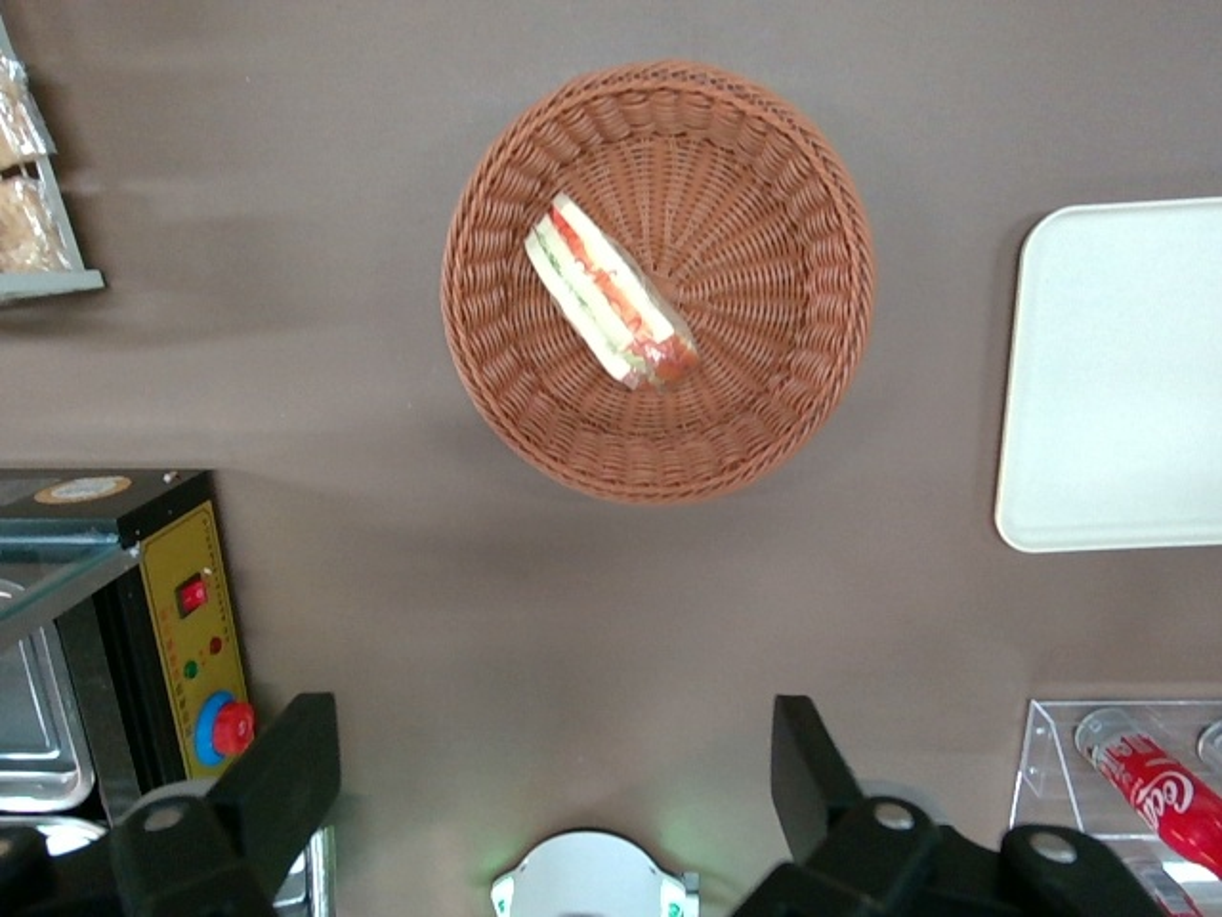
Operator: Standing equally far from each, which of the basket seen at (764, 383) or the sandwich would call for the longer focal length to fill the shot? Format: JSON
Robot: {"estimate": "the sandwich"}
Operator: With x increasing rightward, is the step dx from the image centre to the tray seen at (1117, 383) positive? Format: JSON
Robot: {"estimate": "yes"}
Operator: With col = 1 - int(2 * x / width), which index would the tray seen at (1117, 383) get, column 1 or column 0? Format: JSON
Robot: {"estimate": "column 0"}
